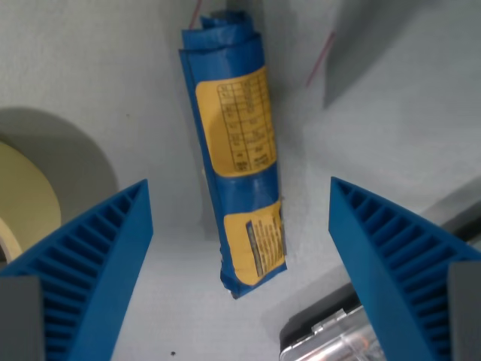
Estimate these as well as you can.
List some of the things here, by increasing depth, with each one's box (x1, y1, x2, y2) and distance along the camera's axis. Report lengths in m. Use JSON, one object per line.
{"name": "blue rolled plastic wrapper", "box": [180, 11, 286, 298], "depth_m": 0.200}
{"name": "yellow tape roll", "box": [0, 143, 61, 262], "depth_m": 0.237}
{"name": "clear plastic case", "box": [280, 306, 386, 361], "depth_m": 0.293}

